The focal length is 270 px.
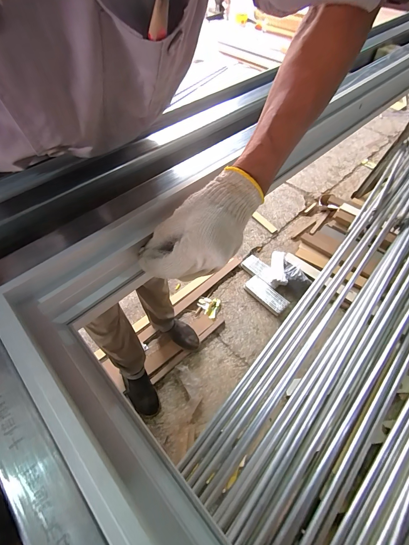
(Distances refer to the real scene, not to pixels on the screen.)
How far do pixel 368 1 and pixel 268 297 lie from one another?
3.936ft

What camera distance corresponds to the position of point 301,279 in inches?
53.47

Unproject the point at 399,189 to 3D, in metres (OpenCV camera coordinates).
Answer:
(1.054, -0.446, 1.441)

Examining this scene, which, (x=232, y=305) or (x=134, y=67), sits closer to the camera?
(x=134, y=67)

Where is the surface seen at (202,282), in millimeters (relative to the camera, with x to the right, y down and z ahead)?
(-13, 56, 1412)

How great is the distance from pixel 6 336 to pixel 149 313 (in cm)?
91.2

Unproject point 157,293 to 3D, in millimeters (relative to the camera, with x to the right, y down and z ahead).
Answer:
(-174, 77, 973)

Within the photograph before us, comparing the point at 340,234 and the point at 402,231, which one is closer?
the point at 402,231

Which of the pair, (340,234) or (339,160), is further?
(339,160)

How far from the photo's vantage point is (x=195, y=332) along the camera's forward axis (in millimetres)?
1246

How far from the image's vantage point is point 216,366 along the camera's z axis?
1.176 m

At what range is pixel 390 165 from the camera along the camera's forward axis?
5.528 ft

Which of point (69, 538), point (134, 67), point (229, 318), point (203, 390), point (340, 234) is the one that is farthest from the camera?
point (340, 234)

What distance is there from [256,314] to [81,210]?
109.4cm

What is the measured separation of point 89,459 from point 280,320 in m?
1.227

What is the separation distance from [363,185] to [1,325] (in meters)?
2.209

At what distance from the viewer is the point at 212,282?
141.5 cm

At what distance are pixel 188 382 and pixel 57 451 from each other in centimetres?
99.9

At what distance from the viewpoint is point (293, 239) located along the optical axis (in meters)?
1.637

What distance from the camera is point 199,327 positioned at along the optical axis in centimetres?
126.7

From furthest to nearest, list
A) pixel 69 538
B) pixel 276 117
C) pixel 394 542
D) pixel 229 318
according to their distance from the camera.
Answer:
pixel 229 318 > pixel 394 542 > pixel 276 117 > pixel 69 538

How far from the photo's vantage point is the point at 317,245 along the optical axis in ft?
5.110

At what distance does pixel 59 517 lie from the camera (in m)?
0.159
